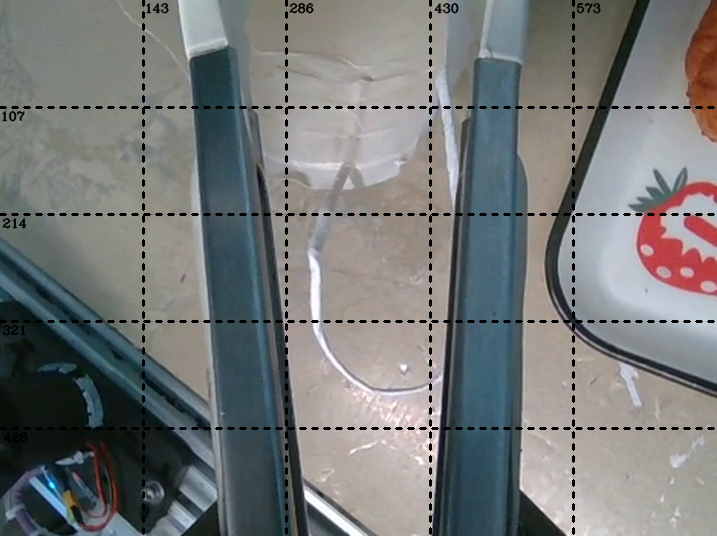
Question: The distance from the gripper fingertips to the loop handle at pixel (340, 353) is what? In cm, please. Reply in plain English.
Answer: Distance from the claw tips to the loop handle at pixel (340, 353) is estimated at 24.4 centimetres.

